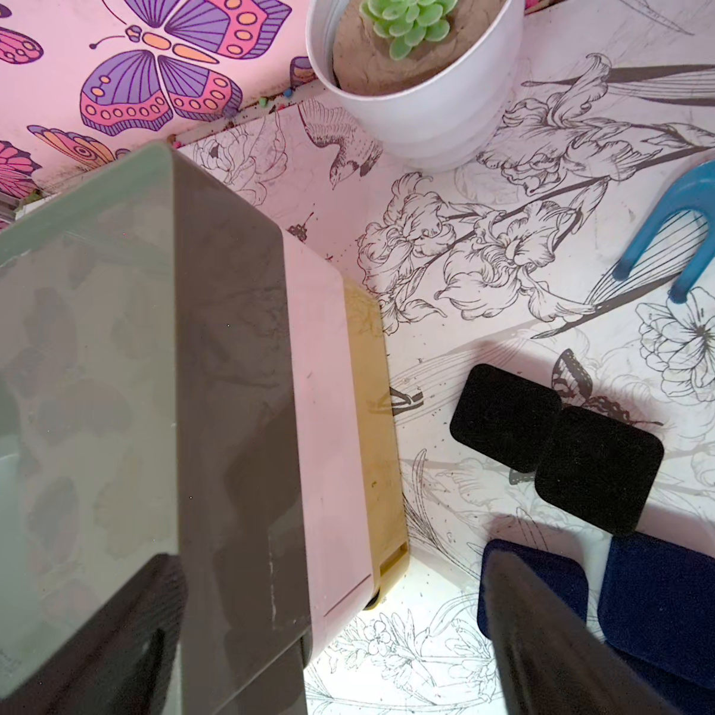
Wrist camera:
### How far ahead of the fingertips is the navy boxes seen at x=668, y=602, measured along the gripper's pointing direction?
~7.5 centimetres.

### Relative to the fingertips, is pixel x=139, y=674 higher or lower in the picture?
Lower.

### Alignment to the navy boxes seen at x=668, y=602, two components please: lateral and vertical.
Right: 17.8 centimetres and down: 12.0 centimetres.

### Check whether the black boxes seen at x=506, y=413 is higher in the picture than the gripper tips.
Yes.

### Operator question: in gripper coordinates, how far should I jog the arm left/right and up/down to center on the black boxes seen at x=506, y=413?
Right: 11.0 centimetres and down: 6.1 centimetres.

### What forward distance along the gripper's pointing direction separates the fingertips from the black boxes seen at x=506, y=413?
~15.3 centimetres.

